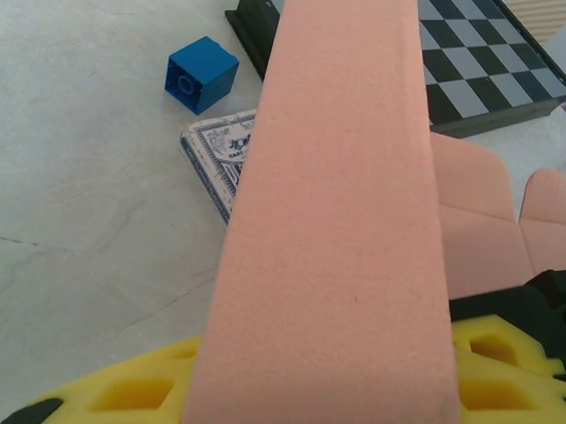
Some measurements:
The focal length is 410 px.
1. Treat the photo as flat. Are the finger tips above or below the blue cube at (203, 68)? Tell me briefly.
In the photo, the finger tips are below the blue cube at (203, 68).
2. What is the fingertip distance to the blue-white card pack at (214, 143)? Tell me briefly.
That's about 19.5 cm.
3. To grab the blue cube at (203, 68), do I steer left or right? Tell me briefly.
I'd say left.
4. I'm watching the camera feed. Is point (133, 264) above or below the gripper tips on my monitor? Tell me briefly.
Point (133, 264) appears above the gripper tips in the frame.
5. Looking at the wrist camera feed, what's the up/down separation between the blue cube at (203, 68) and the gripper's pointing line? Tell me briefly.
3.3 cm up relative to the gripper axis.
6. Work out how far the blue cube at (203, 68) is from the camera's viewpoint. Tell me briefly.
That's 27.4 cm.
